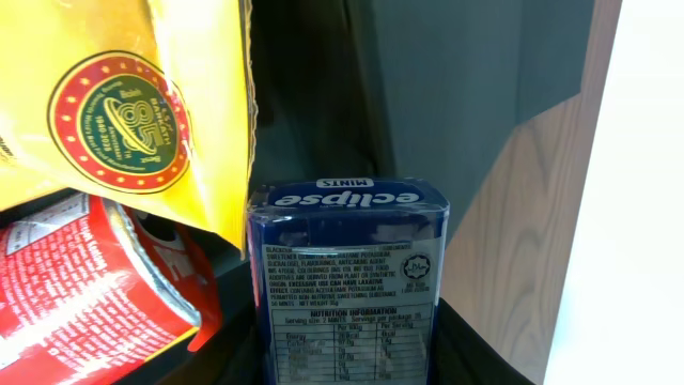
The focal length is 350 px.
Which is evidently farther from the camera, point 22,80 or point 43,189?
point 43,189

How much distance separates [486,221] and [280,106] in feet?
0.713

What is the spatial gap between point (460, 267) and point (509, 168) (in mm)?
97

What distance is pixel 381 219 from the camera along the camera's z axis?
0.065 m

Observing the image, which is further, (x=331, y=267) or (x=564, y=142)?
(x=564, y=142)

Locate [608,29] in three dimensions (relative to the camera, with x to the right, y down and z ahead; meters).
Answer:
(0.209, -0.129, 0.271)

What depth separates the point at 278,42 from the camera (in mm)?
151

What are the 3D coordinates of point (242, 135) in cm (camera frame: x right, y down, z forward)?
(-2.2, -1.2, 7.4)

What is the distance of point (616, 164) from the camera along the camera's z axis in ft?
1.160

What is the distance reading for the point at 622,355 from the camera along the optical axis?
45.4cm

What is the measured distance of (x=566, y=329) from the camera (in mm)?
508

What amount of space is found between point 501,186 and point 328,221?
0.864ft

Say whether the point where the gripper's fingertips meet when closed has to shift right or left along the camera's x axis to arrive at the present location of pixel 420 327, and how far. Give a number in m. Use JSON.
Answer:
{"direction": "right", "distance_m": 0.017}

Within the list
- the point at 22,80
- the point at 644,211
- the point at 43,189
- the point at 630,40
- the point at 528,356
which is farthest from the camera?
the point at 528,356

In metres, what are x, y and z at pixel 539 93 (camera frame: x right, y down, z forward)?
(0.148, -0.076, 0.262)

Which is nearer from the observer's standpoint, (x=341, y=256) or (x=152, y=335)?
(x=341, y=256)

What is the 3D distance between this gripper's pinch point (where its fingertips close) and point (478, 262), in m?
0.264

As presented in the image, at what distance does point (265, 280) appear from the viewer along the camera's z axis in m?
0.068

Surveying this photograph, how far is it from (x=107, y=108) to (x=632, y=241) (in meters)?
0.487

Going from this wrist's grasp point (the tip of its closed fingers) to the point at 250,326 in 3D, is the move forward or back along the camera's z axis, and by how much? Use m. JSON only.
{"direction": "back", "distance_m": 0.019}

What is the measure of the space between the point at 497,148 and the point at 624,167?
19.3cm

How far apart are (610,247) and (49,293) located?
498 millimetres

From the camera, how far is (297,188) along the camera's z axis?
0.078 m

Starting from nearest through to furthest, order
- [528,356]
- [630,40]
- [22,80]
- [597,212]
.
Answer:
[22,80]
[630,40]
[597,212]
[528,356]

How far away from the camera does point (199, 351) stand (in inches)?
2.52

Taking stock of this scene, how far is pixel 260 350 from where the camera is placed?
0.080 metres

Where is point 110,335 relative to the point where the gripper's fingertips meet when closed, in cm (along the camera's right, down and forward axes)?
(-7.0, 0.9, 0.9)
